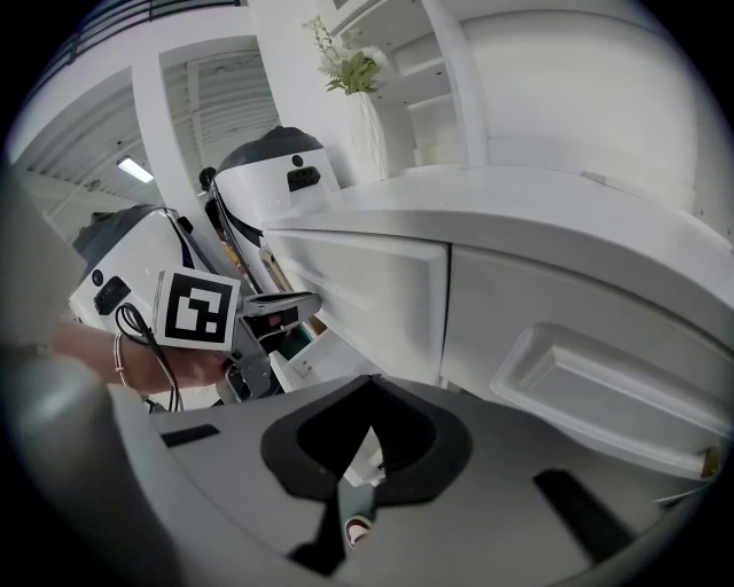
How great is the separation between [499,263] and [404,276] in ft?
0.174

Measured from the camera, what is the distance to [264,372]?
168 mm

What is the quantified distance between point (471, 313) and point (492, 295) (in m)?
0.020

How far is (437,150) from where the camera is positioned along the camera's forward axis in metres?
0.497

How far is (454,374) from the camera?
0.146m

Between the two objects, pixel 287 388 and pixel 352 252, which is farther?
pixel 287 388

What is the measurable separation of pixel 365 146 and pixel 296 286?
0.346 metres

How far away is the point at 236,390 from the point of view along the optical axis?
0.156 meters

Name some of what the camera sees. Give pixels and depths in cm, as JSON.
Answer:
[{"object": "drawer", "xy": [301, 362], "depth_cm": 46.7}]

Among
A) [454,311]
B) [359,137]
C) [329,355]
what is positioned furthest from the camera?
[329,355]

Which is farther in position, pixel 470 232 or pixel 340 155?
pixel 340 155

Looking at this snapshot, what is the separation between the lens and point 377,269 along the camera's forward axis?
11.9 centimetres

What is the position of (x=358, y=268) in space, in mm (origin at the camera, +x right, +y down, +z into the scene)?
(-11, -19, 137)

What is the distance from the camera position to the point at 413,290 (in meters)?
0.106

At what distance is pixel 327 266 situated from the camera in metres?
0.177

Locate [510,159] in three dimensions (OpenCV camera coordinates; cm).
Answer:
(42.1, -40.3, 36.5)

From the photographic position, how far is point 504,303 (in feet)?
0.251

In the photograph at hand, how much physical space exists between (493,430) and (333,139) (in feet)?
3.875
